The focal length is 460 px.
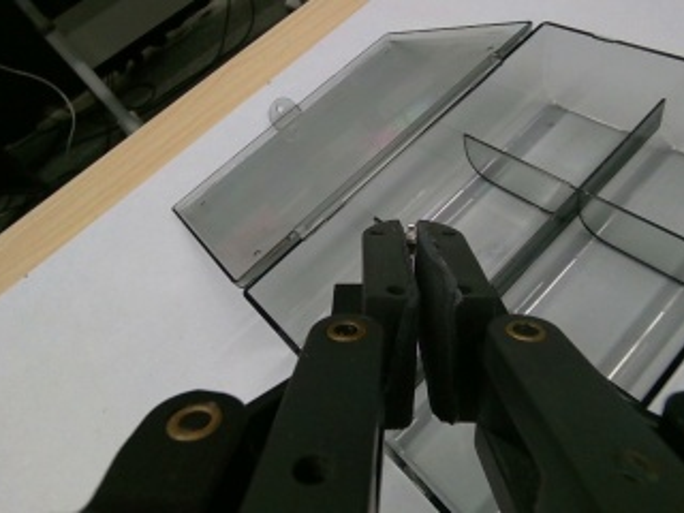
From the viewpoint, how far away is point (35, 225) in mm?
360

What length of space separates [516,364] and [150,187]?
292 millimetres

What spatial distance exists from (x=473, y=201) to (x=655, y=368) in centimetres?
10.4

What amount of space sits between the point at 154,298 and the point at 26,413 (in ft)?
0.261

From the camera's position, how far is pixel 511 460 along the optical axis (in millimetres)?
70

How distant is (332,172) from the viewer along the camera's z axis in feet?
0.863

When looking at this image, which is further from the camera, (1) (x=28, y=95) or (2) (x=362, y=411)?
(1) (x=28, y=95)

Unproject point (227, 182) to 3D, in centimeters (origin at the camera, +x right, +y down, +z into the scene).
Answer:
(-6.8, -4.4, 28.4)

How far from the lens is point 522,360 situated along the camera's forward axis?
0.214 feet

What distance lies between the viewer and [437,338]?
3.49 inches

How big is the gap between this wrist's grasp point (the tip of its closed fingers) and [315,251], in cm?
12.6

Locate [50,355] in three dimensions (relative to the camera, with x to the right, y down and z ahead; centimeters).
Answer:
(-15.3, 5.2, 25.3)

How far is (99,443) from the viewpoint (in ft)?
0.700

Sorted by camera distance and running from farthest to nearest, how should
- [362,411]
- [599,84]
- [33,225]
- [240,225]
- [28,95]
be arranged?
[28,95] → [33,225] → [240,225] → [599,84] → [362,411]

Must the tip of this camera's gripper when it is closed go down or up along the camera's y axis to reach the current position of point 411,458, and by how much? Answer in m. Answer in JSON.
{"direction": "down", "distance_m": 0.067}

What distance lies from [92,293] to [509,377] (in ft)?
0.859

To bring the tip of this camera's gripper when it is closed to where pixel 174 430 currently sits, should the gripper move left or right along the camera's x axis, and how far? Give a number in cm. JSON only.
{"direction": "left", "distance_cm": 4.0}

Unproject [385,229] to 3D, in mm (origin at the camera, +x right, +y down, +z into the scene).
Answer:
(11, -6, 110)

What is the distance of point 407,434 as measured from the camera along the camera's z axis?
6.69 inches

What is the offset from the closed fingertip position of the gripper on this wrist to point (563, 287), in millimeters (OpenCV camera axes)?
(72, 6, 71)

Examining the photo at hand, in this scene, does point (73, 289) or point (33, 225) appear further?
point (33, 225)

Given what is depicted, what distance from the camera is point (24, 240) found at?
352 mm

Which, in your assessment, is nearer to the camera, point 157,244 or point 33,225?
point 157,244

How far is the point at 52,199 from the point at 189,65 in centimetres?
138.8

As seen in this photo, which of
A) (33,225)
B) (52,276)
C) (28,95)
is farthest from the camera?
(28,95)

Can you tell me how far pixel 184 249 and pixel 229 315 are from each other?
5.9 cm

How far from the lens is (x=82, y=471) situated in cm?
20.8
